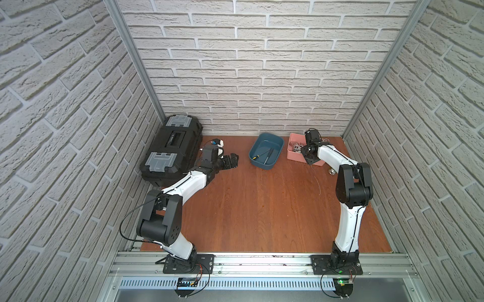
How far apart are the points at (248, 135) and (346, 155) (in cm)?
63.4
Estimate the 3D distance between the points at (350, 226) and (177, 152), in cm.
79.6
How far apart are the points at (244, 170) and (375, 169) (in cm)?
70.8
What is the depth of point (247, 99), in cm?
105.4
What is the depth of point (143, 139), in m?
0.951
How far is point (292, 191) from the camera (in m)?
0.972
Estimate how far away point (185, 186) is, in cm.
54.7
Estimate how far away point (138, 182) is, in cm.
91.6
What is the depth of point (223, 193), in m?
0.965
